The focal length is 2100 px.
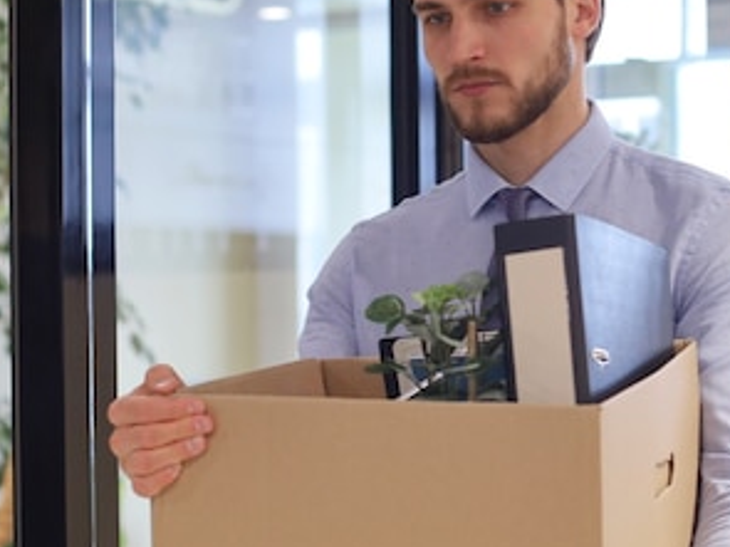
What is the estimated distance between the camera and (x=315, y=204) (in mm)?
3390

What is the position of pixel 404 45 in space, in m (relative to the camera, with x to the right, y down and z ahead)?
(0.07, -0.38, 3.54)

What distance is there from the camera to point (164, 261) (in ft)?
10.1

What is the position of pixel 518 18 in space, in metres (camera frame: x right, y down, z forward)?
(0.13, -0.21, 1.72)

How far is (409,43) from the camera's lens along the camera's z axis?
3537 millimetres

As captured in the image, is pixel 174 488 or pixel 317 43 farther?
pixel 317 43

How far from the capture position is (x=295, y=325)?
3.33 meters

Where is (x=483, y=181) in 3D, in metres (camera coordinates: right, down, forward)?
(0.11, -0.08, 1.87)

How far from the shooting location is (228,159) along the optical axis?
3219 mm

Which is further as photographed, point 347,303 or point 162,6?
point 162,6

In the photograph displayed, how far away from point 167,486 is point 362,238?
0.58 m

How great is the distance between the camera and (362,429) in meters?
1.35

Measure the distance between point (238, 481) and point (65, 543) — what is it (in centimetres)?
151

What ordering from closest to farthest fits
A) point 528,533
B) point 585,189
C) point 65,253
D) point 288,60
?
point 528,533 → point 585,189 → point 65,253 → point 288,60

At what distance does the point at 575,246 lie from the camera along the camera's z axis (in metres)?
1.31

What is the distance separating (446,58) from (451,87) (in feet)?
0.10

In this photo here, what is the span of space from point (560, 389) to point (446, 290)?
0.48 ft

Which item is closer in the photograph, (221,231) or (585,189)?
(585,189)

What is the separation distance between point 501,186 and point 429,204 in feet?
0.31

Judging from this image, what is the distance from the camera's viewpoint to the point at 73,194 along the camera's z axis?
112 inches

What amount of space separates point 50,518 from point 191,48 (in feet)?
2.44

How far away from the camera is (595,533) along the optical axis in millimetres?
1299

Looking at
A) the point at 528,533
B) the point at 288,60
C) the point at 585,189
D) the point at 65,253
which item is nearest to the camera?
the point at 528,533
